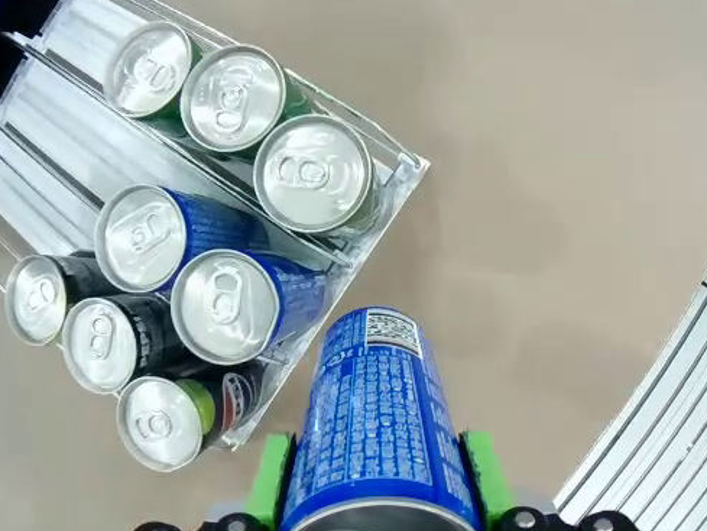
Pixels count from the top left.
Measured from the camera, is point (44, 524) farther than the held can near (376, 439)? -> yes
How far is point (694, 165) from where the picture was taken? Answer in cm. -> around 33.2 cm
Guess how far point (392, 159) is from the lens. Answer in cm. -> around 36.2 cm
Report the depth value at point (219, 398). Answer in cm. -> around 27.3 cm
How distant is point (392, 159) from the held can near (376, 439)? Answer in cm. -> around 27.2 cm
